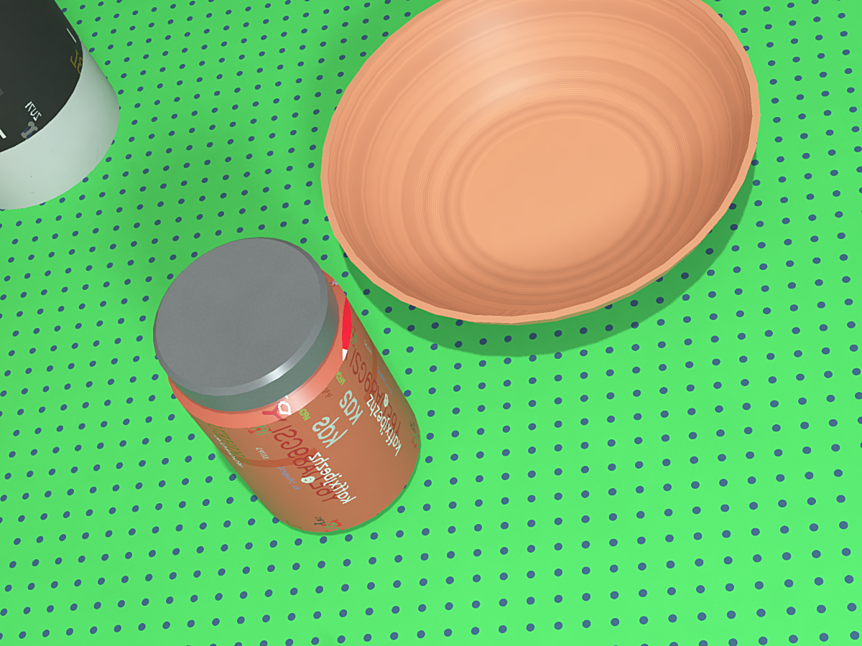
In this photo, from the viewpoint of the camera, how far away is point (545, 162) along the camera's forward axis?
2.285 feet

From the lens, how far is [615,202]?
676mm

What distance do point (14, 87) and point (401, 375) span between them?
217 mm

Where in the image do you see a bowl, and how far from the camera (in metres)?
[539,153], 0.700 metres

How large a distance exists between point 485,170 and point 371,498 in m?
0.164

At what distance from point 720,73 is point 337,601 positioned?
0.853 ft

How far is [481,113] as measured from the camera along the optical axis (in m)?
0.715

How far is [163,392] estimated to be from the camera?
69.2 centimetres

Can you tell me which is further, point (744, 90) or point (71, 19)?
point (71, 19)

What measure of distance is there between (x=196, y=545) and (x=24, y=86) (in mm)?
222

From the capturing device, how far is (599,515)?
60.8 cm

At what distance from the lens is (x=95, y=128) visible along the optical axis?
766mm

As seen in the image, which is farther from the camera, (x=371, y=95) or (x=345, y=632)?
(x=371, y=95)

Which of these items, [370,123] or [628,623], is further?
[370,123]

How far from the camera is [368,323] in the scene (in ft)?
2.240

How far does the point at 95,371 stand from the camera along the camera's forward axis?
708 millimetres

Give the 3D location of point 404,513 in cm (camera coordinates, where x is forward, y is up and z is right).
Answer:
(63.1, -7.4, -1.0)

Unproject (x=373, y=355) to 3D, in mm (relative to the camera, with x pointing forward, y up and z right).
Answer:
(592, -12, -21)
